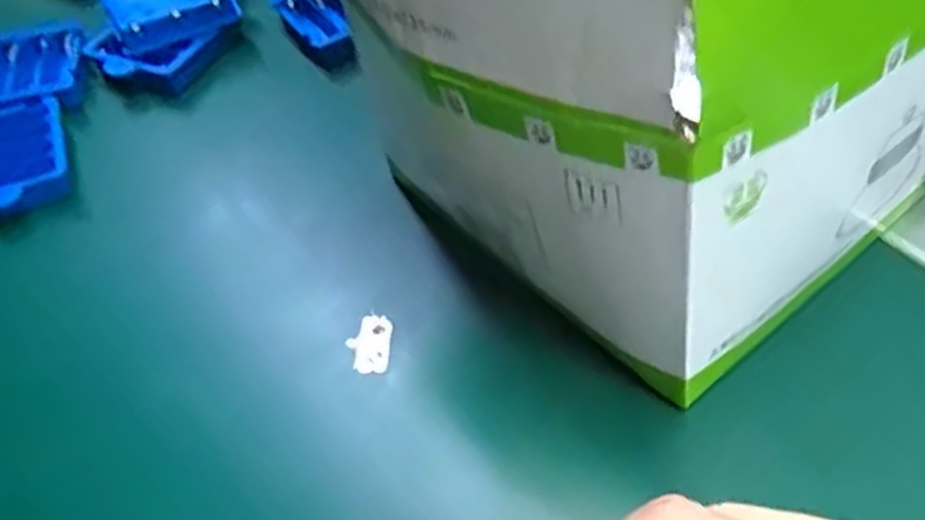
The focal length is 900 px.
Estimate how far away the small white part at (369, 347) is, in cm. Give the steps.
Edges: (370, 313), (370, 374)
Real span ≈ 2.7 cm
Apparent span = 374 − 313 = 61 px
Distance from the camera = focal length × real span ÷ apparent span = 900 × 2.7 ÷ 61 = 39.8 cm
